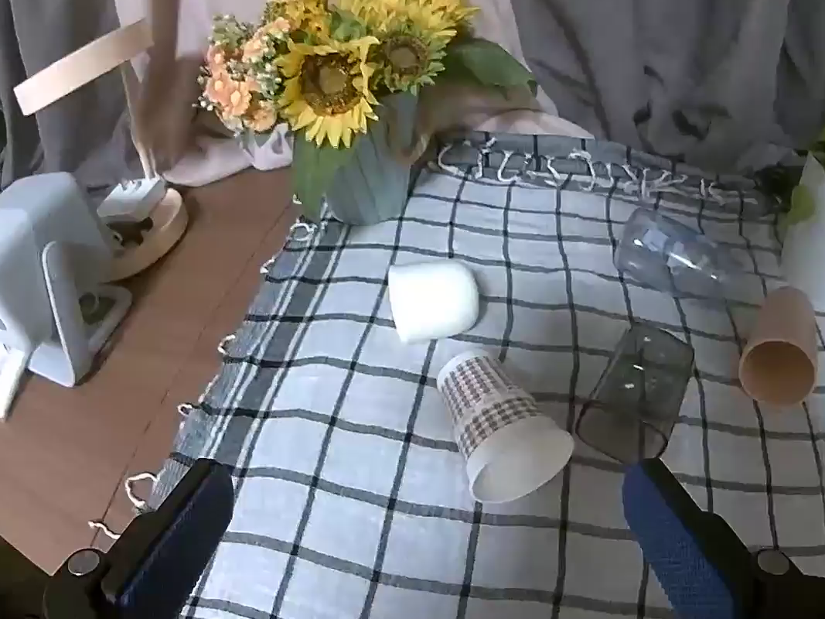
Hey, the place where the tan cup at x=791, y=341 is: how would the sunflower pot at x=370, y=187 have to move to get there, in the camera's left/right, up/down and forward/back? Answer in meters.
0.352 m to the right / 0.162 m down / 0.198 m back
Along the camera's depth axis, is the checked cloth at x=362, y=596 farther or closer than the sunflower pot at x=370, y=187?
closer
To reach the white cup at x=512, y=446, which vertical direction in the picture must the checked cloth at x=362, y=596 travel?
up
